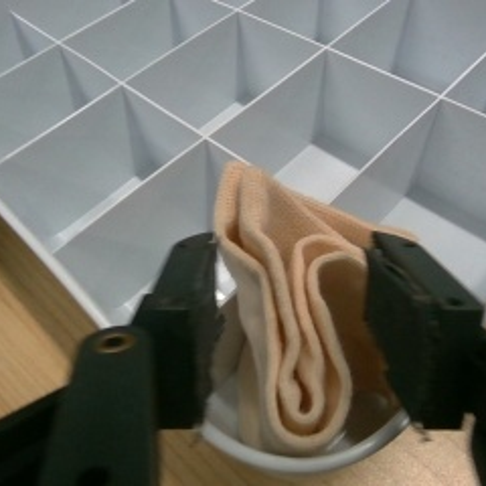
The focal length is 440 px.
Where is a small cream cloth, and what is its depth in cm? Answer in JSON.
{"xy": [300, 353], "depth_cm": 9.9}
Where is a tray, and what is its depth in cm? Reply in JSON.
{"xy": [438, 112], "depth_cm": 18.8}
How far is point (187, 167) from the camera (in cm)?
18.6
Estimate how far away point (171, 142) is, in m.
0.213
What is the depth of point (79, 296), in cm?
12.0
